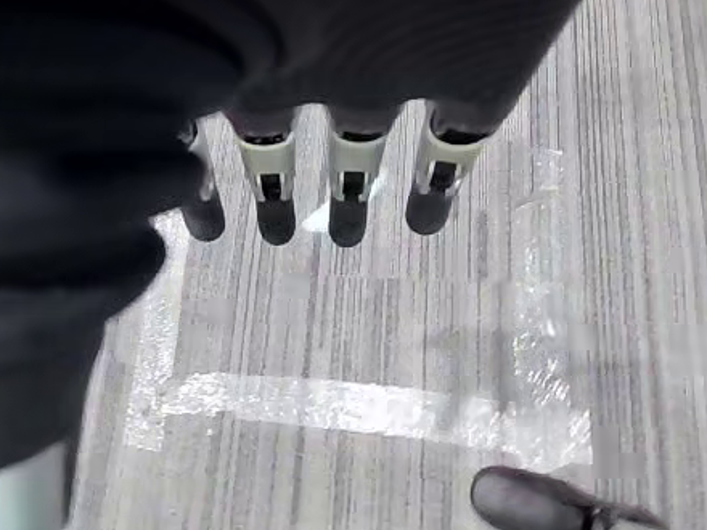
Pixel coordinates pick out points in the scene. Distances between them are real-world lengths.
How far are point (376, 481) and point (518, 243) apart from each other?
1.037ft

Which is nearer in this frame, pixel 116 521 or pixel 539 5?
pixel 539 5

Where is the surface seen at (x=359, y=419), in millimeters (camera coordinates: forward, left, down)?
(592, -6, 180)

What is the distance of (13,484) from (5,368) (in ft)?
0.075

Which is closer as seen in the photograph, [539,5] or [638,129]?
[539,5]

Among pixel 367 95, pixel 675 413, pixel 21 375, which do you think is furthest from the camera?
pixel 675 413

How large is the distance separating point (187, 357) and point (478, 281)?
1.212ft

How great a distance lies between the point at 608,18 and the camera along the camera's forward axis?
2.193 ft

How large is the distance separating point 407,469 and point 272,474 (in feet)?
0.512

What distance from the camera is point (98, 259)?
61mm

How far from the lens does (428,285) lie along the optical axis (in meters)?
0.617

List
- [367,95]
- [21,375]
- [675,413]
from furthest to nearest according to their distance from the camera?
[675,413]
[367,95]
[21,375]

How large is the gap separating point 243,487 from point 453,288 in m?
0.343

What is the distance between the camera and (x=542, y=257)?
2.011 feet

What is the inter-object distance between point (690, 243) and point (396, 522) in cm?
44.0

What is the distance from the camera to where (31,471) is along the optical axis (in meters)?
0.071

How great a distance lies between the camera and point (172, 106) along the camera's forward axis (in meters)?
0.056

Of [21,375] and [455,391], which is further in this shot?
[455,391]

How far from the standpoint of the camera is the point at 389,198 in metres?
0.644

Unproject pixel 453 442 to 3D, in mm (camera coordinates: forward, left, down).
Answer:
(578, -109, 196)

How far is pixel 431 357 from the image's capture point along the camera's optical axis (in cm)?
60.0

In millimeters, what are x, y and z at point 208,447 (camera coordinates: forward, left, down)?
(603, 178, 224)

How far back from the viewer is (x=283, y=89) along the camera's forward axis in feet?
0.265
